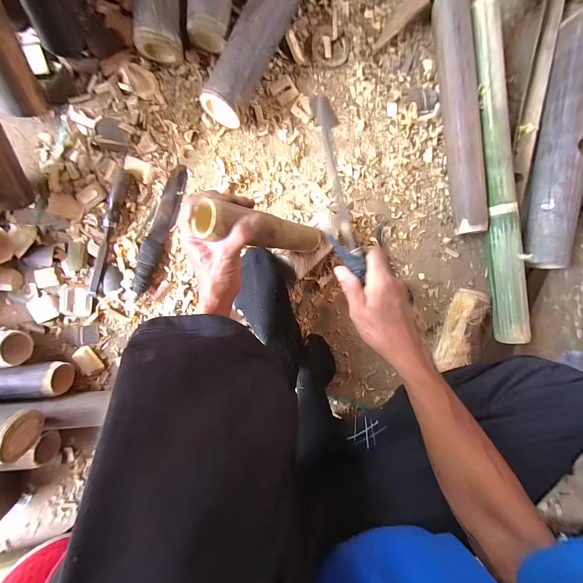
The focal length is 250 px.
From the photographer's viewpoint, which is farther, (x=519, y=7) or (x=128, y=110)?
(x=519, y=7)

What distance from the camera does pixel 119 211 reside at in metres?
0.469

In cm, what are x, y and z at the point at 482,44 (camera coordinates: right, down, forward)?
(35.8, -46.2, 47.1)

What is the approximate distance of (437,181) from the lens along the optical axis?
536 millimetres

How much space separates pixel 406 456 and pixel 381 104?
0.638m

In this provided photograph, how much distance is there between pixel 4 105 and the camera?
16.05 inches

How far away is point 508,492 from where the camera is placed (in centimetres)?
25.7

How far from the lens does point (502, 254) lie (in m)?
0.496

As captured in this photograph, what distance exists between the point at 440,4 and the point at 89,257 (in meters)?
0.810

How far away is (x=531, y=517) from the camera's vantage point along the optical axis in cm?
24.8

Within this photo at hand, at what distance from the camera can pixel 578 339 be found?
586 millimetres

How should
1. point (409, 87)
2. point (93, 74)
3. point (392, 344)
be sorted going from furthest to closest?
point (409, 87) → point (93, 74) → point (392, 344)

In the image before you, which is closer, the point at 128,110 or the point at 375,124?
the point at 128,110

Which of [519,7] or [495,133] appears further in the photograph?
[519,7]

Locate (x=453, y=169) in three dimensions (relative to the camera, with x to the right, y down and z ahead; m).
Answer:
(0.327, -0.247, 0.509)

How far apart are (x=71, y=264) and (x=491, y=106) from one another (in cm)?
85.2

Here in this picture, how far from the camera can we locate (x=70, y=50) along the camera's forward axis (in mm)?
432

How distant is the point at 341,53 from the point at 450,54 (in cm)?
20.1

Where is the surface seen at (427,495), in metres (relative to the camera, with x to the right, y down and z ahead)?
(0.178, 0.267, 0.329)

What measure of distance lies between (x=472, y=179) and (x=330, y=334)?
41.4cm

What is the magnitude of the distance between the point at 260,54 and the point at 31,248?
53.8 cm

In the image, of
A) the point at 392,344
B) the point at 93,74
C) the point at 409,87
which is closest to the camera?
the point at 392,344

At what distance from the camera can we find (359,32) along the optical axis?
491 mm
